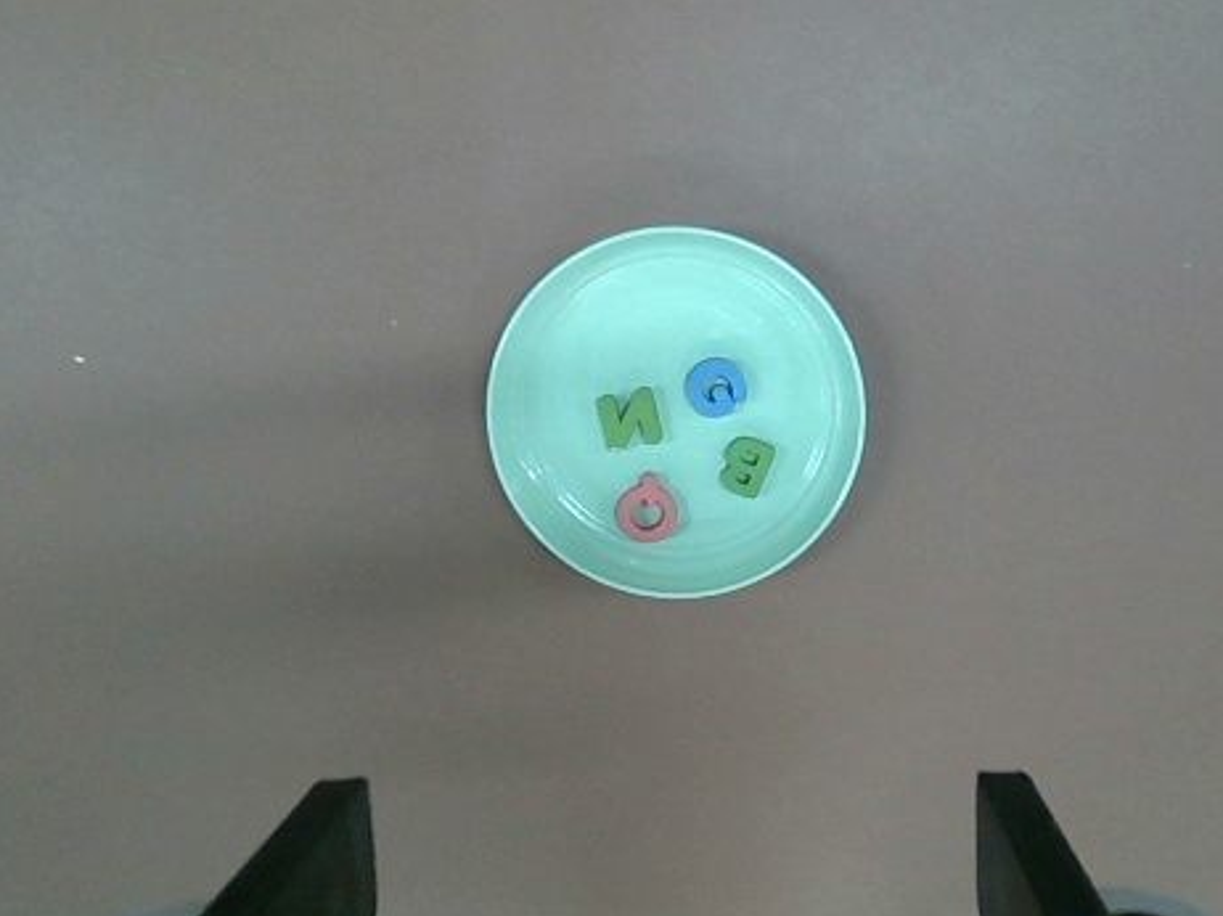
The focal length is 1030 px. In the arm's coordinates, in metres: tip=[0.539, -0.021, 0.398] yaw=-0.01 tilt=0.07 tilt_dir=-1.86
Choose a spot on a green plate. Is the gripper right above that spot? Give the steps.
Green plate: at (673, 377)
Going straight down, the gripper lands at: (728, 399)
Offset right in the picture ≈ -0.029 m
Offset up in the picture ≈ 0.011 m
Picture right, in the arm's axes = (cos(yaw), sin(yaw)) = (cos(-0.01), sin(-0.01)) = (1.000, -0.010)
Picture up, in the arm's axes = (-sin(yaw), cos(yaw)) = (0.010, 1.000)
Move = offset right × picture right + offset up × picture up = -0.029 × (1.000, -0.010) + 0.011 × (0.010, 1.000) = (-0.029, 0.011) m
New position = tip + move = (0.539, -0.021) + (-0.029, 0.011) = (0.510, -0.010) m
Distance to move = √((-0.029)² + 0.011²) = 0.031 m
Lined up (within 0.02 m)? 0.031 ≥ 0.02, so no
